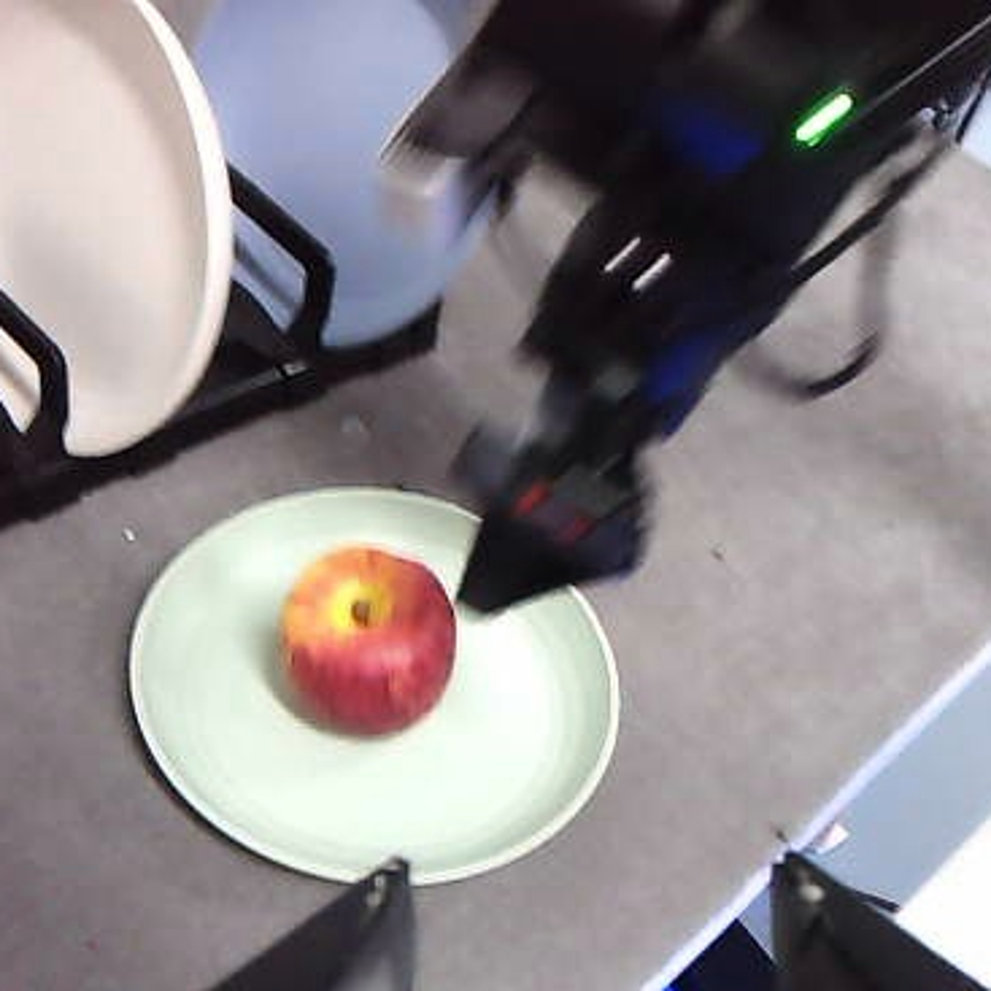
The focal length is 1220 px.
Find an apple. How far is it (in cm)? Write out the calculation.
Location: (368, 619)
Edges: (368, 549), (368, 733)
Span in pixels = 733 − 549 = 184 px
Real span ≈ 7.3 cm
Distance from the camera = focal length × real span ÷ span in pixels = 1220 × 7.3 ÷ 184 = 48.4 cm
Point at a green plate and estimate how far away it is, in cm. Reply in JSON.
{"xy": [457, 795], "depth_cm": 50.2}
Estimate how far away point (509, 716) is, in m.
0.531
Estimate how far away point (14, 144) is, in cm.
54.3
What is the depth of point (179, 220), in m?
0.499
